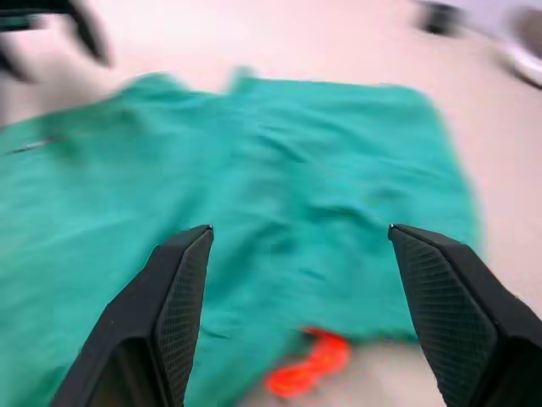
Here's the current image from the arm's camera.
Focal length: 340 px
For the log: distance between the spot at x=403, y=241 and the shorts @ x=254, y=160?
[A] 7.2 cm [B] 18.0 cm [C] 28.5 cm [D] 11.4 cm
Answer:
B
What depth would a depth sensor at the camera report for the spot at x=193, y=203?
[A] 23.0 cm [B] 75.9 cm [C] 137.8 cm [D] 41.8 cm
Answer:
A
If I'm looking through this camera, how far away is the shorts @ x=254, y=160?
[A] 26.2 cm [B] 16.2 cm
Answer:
A
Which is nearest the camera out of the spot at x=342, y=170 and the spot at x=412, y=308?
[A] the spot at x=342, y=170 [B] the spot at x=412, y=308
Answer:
B
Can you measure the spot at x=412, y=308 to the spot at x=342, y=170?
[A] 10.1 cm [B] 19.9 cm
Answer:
B
